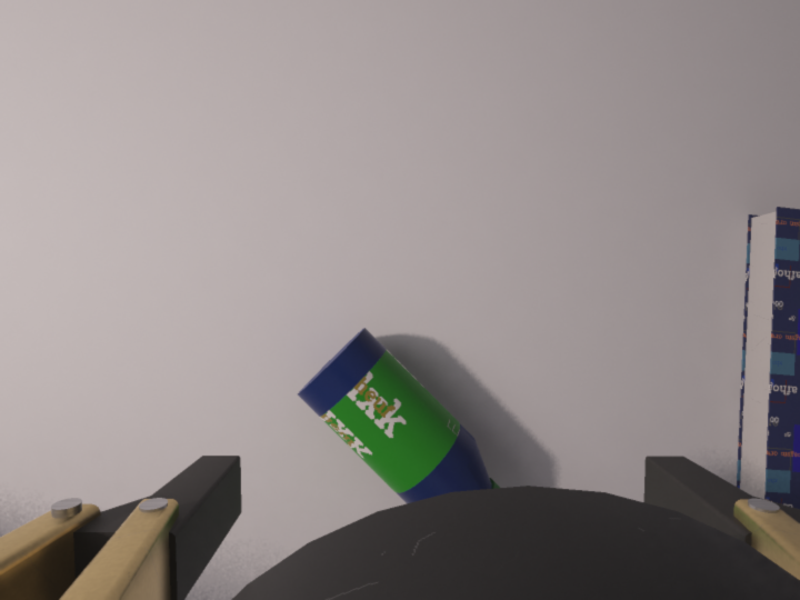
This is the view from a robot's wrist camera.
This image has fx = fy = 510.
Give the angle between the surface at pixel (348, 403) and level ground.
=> 18 deg
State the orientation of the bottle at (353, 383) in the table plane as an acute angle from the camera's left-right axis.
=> 45 deg
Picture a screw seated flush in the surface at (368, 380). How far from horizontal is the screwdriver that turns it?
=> 73 deg
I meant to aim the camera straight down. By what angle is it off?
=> 7 deg
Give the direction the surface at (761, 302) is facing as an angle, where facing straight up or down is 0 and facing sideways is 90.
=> 90 deg
